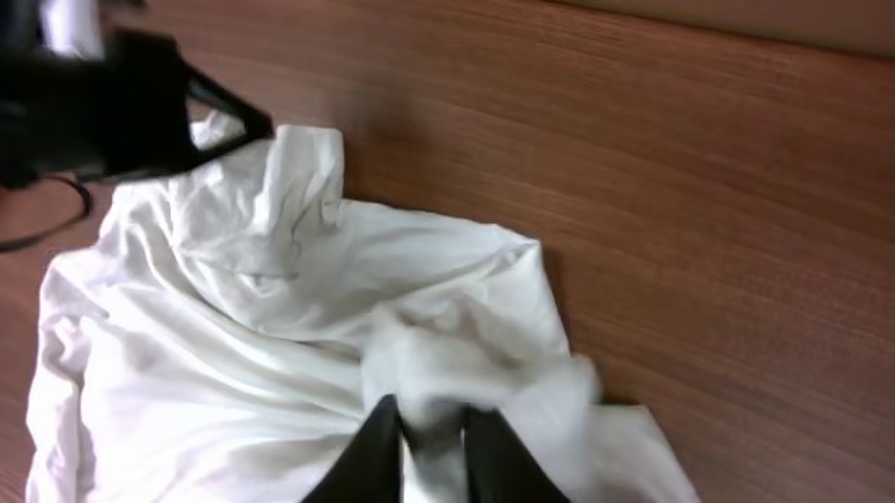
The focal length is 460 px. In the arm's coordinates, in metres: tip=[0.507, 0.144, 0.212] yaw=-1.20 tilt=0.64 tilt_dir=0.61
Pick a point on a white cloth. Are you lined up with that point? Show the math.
White cloth: at (266, 301)
Spot straight below the gripper: (502, 361)
Gap right in the picture ≈ -0.177 m
Gap up in the picture ≈ 0.043 m
Picture right, in the arm's axes = (cos(yaw), sin(yaw)) = (cos(-1.20), sin(-1.20)) = (0.362, -0.932)
Picture up, in the arm's axes = (-sin(yaw), cos(yaw)) = (0.932, 0.362)
Move = gap right × picture right + gap up × picture up = -0.177 × (0.362, -0.932) + 0.043 × (0.932, 0.362) = (-0.024, 0.181) m
New position = tip + move = (0.507, 0.144) + (-0.024, 0.181) = (0.483, 0.325) m
Length of the move = √((-0.024)² + 0.181²) = 0.183 m
Lined up (within 0.02 m)? 0.183 ≥ 0.02, so no
